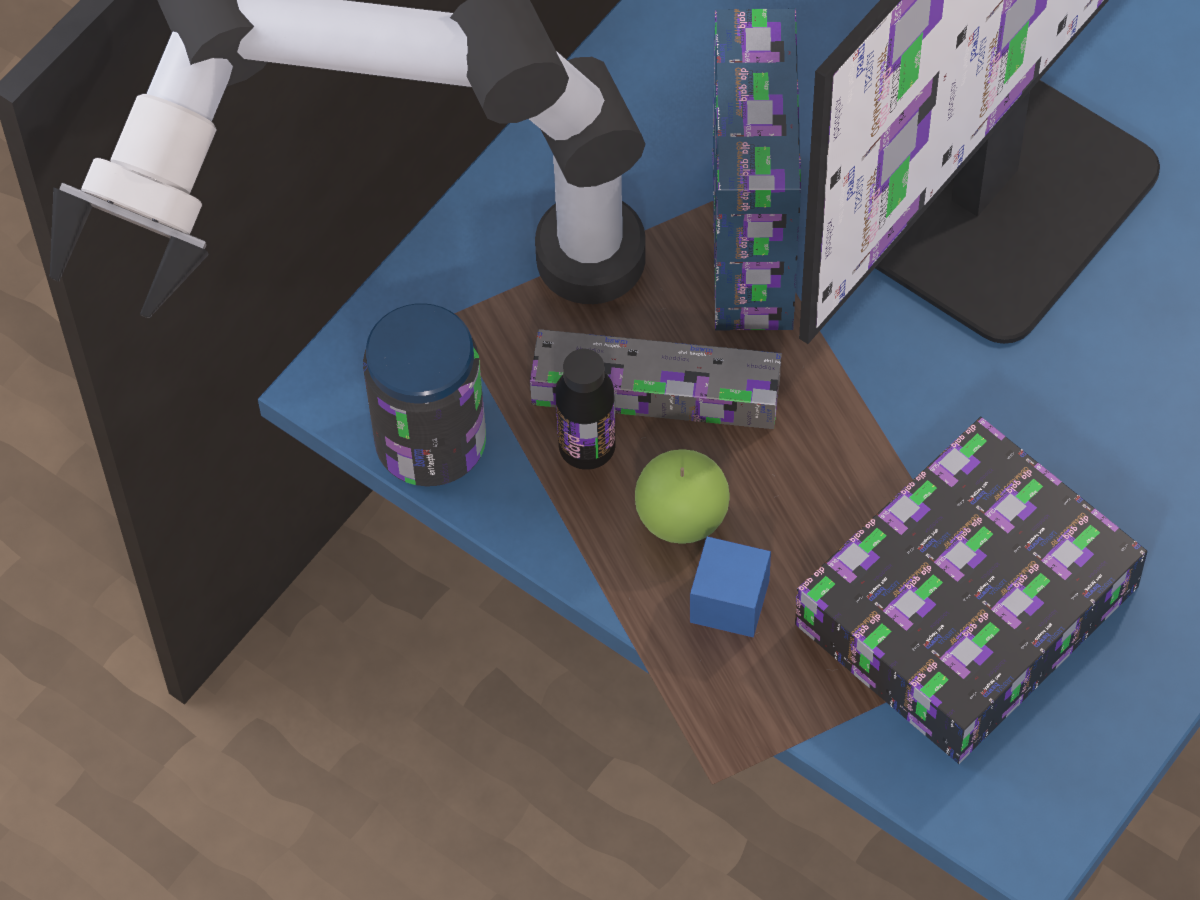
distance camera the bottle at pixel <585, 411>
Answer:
2.6 m
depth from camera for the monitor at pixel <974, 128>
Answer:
2.6 m
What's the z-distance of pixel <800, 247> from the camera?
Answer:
2.8 m
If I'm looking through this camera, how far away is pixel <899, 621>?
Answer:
2.5 m
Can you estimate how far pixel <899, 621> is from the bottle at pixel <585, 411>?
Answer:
0.3 m
